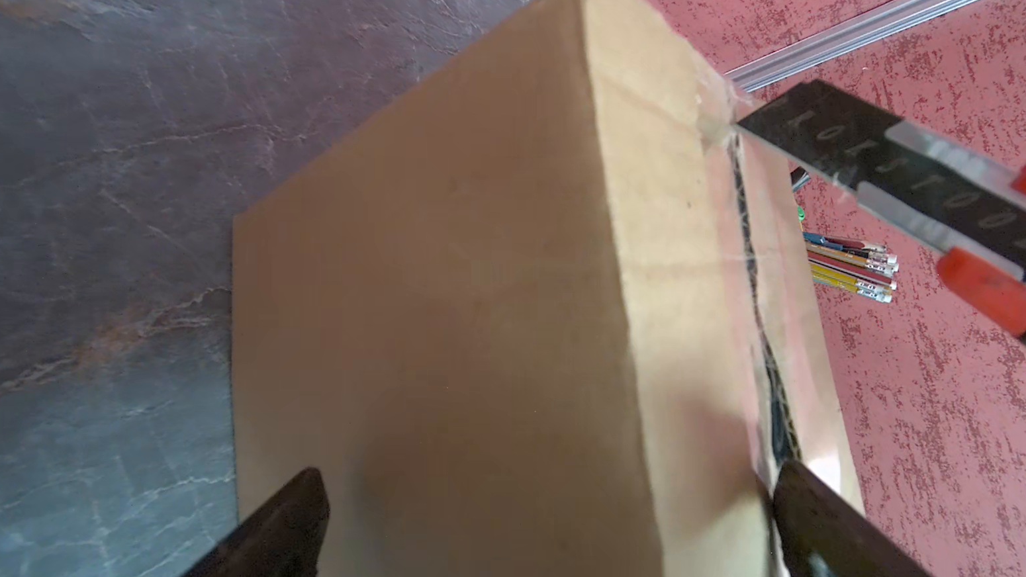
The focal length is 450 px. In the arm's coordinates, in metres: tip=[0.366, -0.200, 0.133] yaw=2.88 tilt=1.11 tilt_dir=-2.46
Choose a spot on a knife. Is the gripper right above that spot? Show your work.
Knife: at (991, 225)
Where the gripper would land: (545, 493)
Error right in the image: about 0.037 m
Error up in the image: about 0.046 m
Image right, in the arm's axes = (cos(yaw), sin(yaw)) = (cos(2.88), sin(2.88)) = (-0.966, 0.259)
Image up, in the arm's axes = (-sin(yaw), cos(yaw)) = (-0.259, -0.966)
Move = error right * image right + error up * image up = 0.037 * (-0.966, 0.259) + 0.046 * (-0.259, -0.966) = (-0.048, -0.035) m
New position = tip + move = (0.366, -0.200) + (-0.048, -0.035) = (0.318, -0.235) m
Distance to move = sqrt((-0.048)^2 + (-0.035)^2) = 0.059 m
Lined up (within 0.02 m)? 0.059 >= 0.02, so no
